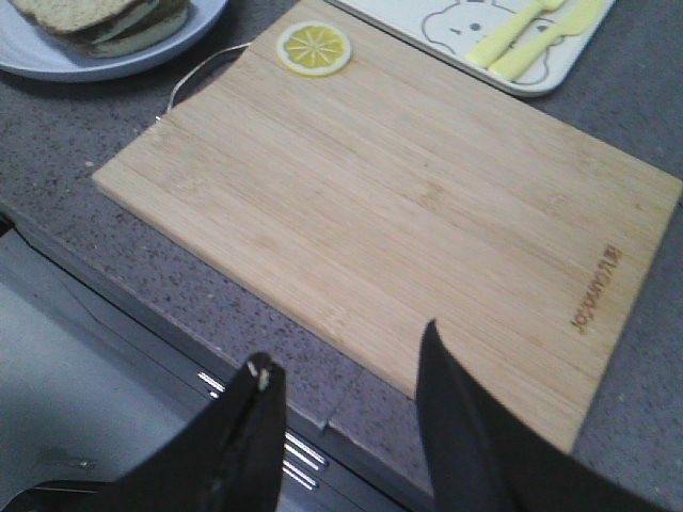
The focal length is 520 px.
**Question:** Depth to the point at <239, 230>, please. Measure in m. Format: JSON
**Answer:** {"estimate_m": 0.331}

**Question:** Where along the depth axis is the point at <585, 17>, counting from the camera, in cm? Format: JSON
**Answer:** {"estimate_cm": 46.5}

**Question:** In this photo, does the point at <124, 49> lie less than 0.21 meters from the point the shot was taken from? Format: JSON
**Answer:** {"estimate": false}

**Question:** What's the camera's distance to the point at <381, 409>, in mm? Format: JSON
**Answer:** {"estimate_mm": 299}

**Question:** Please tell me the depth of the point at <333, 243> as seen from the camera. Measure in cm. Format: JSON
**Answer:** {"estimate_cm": 33.1}

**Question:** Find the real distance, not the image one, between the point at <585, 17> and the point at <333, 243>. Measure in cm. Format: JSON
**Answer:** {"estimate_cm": 32.5}

